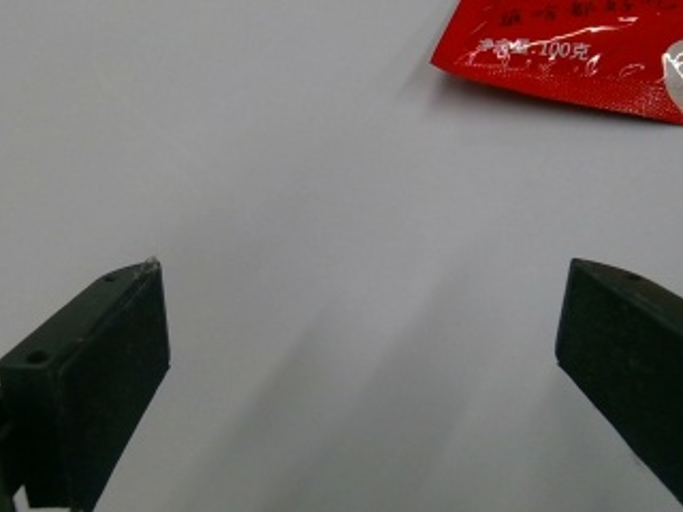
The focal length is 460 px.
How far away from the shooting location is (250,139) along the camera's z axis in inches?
7.21

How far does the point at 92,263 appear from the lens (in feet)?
0.54

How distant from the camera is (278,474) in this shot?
0.12 meters

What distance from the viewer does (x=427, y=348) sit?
0.14m

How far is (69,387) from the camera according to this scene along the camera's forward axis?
0.198 feet

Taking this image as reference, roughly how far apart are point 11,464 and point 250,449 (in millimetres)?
75

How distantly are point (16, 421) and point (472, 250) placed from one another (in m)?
0.13

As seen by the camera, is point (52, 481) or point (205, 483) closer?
point (52, 481)

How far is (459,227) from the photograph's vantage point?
0.15 m

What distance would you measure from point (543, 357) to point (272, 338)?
0.08 meters

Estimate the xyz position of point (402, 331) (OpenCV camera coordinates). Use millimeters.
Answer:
(18, 22, 138)

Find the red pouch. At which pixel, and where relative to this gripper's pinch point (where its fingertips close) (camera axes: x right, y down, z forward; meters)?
[596,54], offset (0.085, -0.077, 0.049)

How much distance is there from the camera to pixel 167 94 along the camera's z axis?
7.99 inches

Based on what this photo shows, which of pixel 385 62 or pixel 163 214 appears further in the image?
pixel 385 62

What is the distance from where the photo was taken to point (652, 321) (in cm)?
7.5

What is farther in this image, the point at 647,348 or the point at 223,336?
the point at 223,336

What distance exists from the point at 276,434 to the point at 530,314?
3.14 inches

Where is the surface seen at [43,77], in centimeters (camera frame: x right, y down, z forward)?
(-14.9, -8.9, 22.1)
